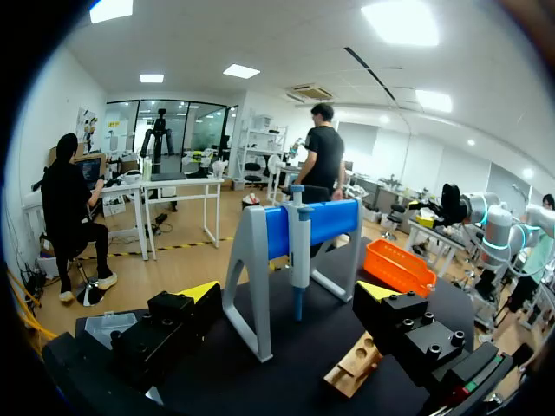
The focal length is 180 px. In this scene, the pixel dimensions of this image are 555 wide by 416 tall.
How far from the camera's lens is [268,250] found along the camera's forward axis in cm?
24.0

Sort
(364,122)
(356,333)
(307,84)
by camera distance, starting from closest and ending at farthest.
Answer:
(356,333), (307,84), (364,122)

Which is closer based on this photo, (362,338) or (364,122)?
(362,338)

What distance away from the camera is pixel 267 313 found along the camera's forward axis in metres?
0.247

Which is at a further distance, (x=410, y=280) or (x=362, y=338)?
(x=410, y=280)

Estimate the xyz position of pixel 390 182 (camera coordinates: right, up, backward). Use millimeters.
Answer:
(2553, 851, -3962)

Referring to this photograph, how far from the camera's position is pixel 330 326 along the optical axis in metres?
0.370

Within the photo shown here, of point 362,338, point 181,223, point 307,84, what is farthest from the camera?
point 307,84

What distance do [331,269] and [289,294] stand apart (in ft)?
0.668

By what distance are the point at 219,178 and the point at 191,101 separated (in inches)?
176.24

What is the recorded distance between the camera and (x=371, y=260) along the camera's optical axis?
0.587m

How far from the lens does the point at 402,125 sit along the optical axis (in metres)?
3.600

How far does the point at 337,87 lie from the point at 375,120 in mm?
1780

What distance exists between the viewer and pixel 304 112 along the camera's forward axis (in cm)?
507.7

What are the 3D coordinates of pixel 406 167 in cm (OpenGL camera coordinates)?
(335.0, 138.5, -424.8)

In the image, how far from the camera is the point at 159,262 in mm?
1427

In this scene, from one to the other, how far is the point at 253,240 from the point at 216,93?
579.8cm

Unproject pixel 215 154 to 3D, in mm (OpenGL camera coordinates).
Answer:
(-769, 675, -1808)

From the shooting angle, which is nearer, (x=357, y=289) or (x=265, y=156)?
(x=357, y=289)

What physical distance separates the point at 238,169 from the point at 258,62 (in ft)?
9.046

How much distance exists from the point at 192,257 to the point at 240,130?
3768mm

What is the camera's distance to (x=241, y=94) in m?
4.115

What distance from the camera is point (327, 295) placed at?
1.552ft
